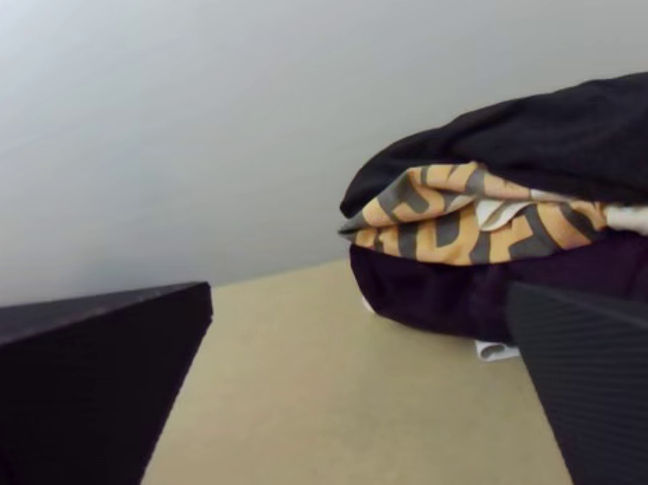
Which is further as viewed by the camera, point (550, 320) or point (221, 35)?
point (221, 35)

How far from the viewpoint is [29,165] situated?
739 mm

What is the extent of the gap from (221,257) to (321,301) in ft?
0.980

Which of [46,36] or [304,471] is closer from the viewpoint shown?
[304,471]

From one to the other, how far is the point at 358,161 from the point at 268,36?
0.218 metres

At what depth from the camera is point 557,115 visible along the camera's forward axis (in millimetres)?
290

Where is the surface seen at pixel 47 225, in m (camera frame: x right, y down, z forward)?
(-0.510, -0.015, 0.775)

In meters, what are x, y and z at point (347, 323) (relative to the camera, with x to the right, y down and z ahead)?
(0.021, 0.075, 0.434)

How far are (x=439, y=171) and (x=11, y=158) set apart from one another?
2.584ft

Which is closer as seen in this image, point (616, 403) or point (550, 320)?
point (616, 403)

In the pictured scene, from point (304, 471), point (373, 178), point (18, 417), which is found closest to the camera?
point (18, 417)

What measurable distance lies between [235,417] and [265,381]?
4.5 centimetres

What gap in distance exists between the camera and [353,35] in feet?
1.972

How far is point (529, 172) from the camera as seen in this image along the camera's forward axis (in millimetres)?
286

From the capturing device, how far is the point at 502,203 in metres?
0.314

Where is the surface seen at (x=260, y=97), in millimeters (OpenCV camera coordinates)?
(-92, -202, 647)

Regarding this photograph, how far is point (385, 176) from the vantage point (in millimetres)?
389

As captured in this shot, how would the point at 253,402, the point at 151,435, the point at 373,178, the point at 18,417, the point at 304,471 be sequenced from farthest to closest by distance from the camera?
the point at 373,178
the point at 253,402
the point at 304,471
the point at 151,435
the point at 18,417

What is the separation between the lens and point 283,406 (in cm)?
34.0

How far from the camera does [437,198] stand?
1.114 ft

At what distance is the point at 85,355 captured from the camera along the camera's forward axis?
0.219ft

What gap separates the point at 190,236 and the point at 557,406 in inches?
27.72

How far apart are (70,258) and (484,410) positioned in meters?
0.768
